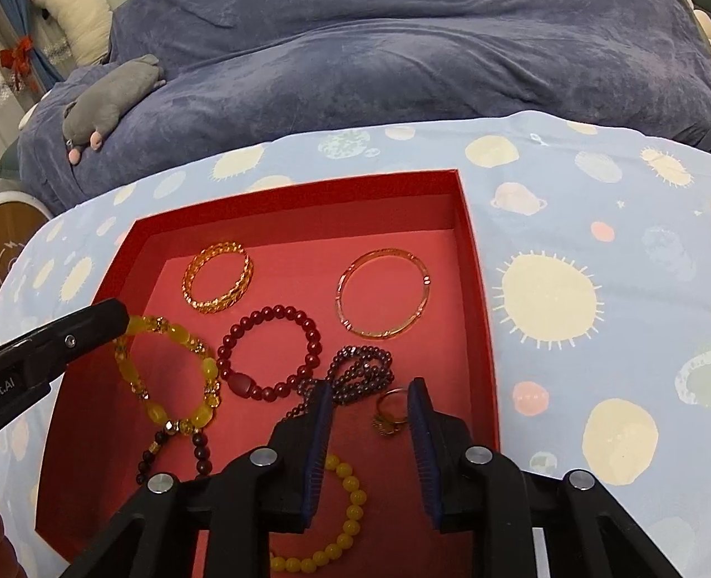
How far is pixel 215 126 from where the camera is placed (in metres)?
0.709

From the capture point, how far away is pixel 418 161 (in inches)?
10.73

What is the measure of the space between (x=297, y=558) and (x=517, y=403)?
5.08 inches

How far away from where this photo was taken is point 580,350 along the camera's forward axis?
15.3 cm

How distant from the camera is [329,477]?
5.70 inches

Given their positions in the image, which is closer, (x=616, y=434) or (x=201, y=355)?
(x=616, y=434)

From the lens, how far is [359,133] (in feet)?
1.027

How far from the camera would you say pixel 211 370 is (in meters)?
0.189

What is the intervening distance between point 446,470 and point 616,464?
0.118m

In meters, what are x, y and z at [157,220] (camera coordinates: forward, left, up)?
(0.230, 0.151, 0.054)

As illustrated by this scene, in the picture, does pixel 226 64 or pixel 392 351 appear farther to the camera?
pixel 226 64

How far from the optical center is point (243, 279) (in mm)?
221

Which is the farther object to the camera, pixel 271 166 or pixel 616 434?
pixel 271 166

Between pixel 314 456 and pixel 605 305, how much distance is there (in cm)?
18.2

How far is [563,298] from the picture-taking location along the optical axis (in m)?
0.173

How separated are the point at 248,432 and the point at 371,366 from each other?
7.5cm

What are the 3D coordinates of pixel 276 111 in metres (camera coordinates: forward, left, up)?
(0.681, 0.177, 0.395)
